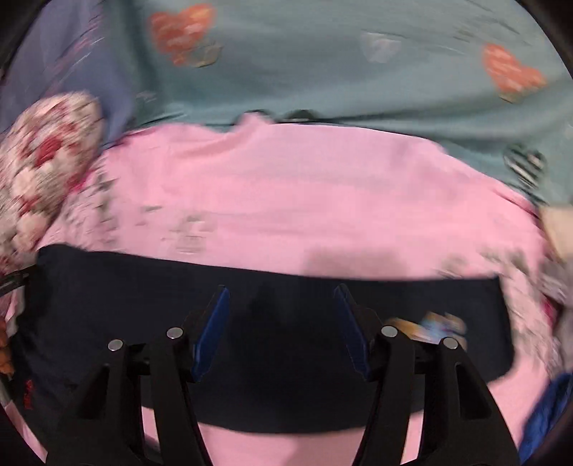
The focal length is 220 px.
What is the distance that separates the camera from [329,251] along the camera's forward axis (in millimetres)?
211

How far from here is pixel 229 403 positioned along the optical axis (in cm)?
12.7

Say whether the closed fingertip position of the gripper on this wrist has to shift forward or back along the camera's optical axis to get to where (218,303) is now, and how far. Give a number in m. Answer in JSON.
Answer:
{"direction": "back", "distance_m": 0.032}

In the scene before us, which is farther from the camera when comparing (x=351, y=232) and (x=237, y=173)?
(x=237, y=173)

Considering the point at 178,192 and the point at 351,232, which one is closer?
the point at 351,232

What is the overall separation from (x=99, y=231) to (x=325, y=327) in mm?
307

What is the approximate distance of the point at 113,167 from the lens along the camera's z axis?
0.295 metres

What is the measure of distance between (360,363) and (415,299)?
0.149 m

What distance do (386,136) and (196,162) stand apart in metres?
0.284

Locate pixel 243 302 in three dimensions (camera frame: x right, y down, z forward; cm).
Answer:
(-3.5, 6.0, 18.5)

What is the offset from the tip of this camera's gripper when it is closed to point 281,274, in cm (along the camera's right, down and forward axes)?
(-0.3, 0.1, 7.0)

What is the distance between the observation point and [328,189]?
0.245m

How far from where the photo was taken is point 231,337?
16.6cm

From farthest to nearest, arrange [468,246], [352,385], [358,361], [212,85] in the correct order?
[212,85]
[468,246]
[352,385]
[358,361]

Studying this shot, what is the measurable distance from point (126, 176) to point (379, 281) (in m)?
0.380

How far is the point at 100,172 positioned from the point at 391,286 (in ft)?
1.537

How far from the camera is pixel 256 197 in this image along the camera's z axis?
0.802ft

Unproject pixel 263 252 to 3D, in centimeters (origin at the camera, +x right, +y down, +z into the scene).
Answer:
(-1.9, 1.8, 21.0)

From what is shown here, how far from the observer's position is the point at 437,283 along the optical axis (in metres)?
0.187

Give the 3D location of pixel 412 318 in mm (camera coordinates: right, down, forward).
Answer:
(118, 78, 167)

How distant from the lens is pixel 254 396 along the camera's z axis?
13.4 centimetres

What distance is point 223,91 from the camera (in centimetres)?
34.2

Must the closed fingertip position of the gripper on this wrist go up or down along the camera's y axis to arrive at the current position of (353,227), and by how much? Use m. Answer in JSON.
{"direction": "up", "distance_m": 0.043}

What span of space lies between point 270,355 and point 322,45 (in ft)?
1.287

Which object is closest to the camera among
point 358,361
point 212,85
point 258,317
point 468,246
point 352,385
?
point 358,361

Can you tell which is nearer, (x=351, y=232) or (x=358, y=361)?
(x=358, y=361)

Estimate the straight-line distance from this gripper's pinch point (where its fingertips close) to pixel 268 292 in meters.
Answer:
0.065
